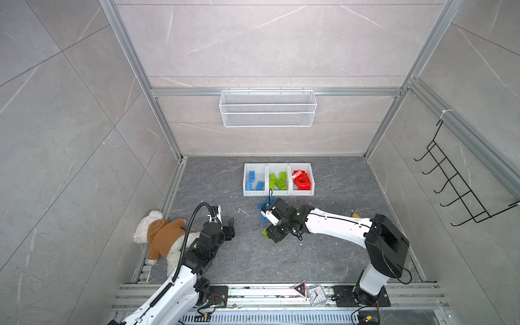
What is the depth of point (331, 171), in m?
1.159
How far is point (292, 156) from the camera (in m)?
1.240
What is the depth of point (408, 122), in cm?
94.8
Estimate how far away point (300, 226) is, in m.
0.617
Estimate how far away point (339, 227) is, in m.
0.526
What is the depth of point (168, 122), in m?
1.084
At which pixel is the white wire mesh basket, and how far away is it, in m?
(298, 111), 0.900 m
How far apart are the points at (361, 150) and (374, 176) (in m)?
0.183
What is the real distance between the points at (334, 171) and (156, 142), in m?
1.001
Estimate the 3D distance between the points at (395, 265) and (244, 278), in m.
0.556
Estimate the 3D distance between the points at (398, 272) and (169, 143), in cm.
118.3
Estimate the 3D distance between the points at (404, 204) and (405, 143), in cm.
29.7
